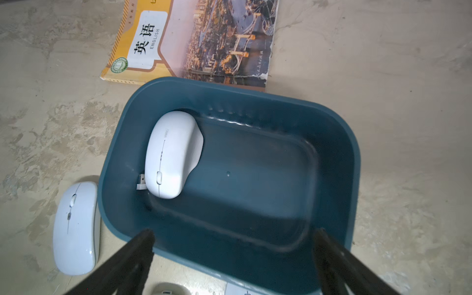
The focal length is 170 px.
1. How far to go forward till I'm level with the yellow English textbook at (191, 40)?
roughly 23.6 cm
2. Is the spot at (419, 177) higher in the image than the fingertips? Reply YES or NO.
YES
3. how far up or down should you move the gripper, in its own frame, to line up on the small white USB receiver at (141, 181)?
5.0 cm down
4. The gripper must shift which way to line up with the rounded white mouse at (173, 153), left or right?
left
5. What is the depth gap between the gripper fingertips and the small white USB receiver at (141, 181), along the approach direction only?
roughly 11.4 cm
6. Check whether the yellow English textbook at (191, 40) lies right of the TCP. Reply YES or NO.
NO
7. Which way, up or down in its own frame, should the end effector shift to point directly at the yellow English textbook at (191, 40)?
up
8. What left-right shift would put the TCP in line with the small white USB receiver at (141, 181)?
12.4 cm left
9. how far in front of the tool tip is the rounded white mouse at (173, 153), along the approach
roughly 12.0 cm
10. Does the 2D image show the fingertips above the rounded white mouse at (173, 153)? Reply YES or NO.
NO
